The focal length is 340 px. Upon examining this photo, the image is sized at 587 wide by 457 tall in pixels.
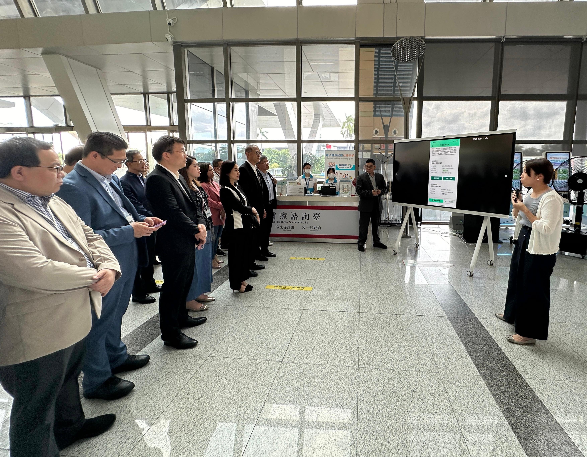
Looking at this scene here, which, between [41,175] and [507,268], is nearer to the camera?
[41,175]

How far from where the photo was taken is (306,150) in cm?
797

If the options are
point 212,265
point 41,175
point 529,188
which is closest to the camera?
point 41,175

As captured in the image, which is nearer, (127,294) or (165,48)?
(127,294)

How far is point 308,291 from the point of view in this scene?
13.0ft

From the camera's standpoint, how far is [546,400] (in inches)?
80.9

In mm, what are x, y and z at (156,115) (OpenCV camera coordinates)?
(-4569, -3779, 11344)

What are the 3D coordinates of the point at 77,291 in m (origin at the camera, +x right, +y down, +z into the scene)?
(-0.90, 0.26, 1.41)

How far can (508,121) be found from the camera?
24.2ft

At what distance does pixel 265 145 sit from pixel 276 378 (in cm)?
651

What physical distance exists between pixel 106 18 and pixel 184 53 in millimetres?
1635

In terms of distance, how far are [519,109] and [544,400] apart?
7230mm

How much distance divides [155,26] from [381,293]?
7.17m

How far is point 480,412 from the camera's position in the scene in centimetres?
195

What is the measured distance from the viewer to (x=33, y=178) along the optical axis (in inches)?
52.6

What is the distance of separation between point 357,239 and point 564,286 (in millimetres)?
3187

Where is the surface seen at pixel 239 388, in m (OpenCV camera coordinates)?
(-0.35, 1.02, 2.18)

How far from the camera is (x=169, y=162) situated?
258cm

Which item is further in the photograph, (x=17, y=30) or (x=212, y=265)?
(x=17, y=30)

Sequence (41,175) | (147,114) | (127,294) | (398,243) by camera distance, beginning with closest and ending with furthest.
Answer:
(41,175) < (127,294) < (398,243) < (147,114)

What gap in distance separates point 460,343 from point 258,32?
712cm

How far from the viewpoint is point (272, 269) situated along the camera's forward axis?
16.1ft

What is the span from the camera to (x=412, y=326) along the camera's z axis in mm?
3023
